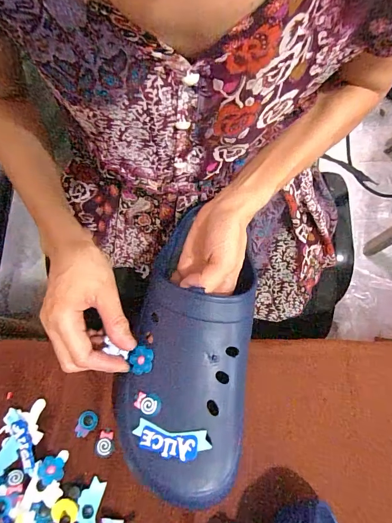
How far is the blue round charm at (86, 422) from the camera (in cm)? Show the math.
Edges: (85, 411), (85, 437)
Actual span ~ 2.7 cm
Apparent span = 437 - 411 = 26 px
Focal length ~ 340 px
Distance from the camera = focal length * actual span / apparent span = 340 * 2.7 / 26 = 35.3 cm
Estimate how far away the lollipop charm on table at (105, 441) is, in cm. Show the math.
Edges: (104, 429), (104, 457)
Actual span ~ 2.8 cm
Apparent span = 457 - 429 = 28 px
Distance from the camera = focal length * actual span / apparent span = 340 * 2.8 / 28 = 34.0 cm
